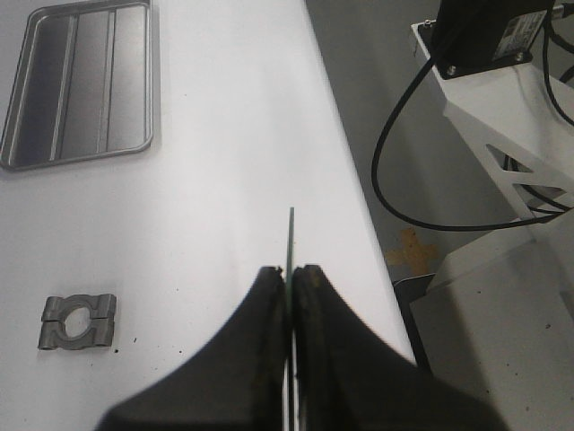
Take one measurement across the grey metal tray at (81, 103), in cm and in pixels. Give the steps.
Actual size ~ 14.8 cm
Edge pixels: (14, 84), (151, 84)
Size in the image = 151 - 14 = 137 px
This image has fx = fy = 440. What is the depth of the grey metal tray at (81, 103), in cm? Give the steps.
Distance from the camera = focal length * actual size / size in the image = 440 * 14.8 / 137 = 47.5 cm
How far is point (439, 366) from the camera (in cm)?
80.3
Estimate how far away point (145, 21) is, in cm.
53.0
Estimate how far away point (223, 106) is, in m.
0.46
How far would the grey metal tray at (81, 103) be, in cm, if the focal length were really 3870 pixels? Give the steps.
Distance from the camera = focal length * actual size / size in the image = 3870 * 14.8 / 137 = 418.1 cm
